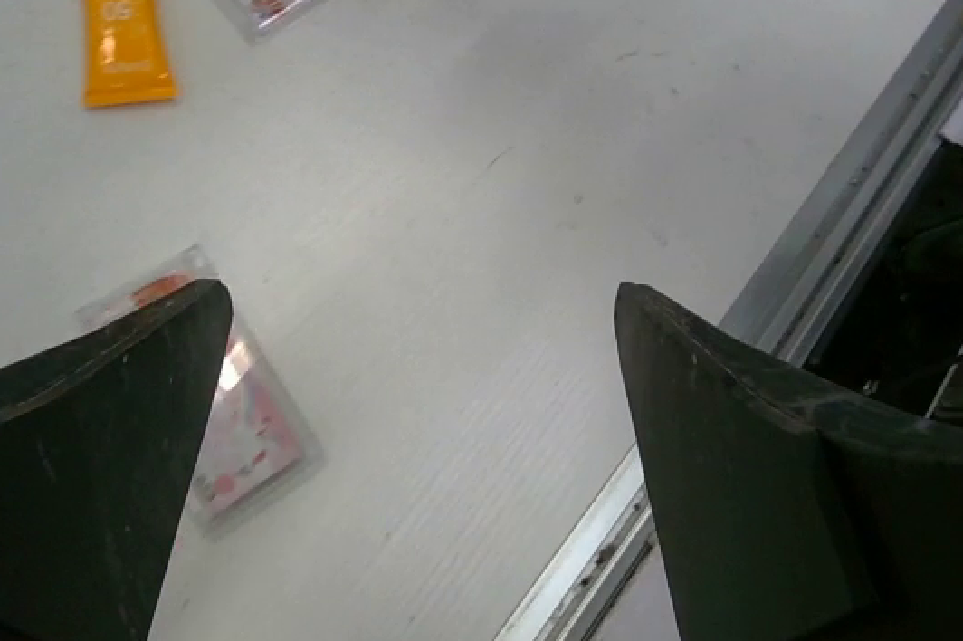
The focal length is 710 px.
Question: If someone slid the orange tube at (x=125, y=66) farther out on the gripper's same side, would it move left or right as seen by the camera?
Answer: Left.

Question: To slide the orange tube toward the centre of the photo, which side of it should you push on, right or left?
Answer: Left.

